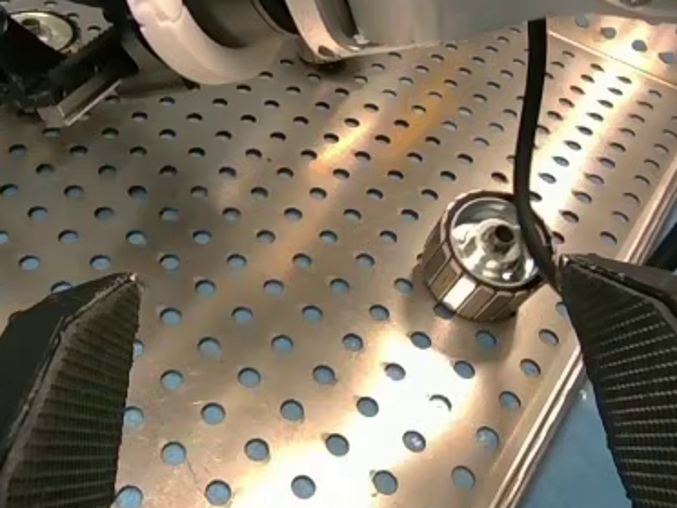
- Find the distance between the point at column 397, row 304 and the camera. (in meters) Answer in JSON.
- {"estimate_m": 0.240}
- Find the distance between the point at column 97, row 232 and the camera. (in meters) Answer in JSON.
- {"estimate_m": 0.236}
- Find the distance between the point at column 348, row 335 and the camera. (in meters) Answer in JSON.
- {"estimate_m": 0.230}
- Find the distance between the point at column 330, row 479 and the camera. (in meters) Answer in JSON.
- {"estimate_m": 0.198}
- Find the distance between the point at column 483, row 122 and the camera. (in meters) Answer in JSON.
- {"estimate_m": 0.315}
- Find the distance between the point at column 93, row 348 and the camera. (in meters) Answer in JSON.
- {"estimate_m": 0.086}
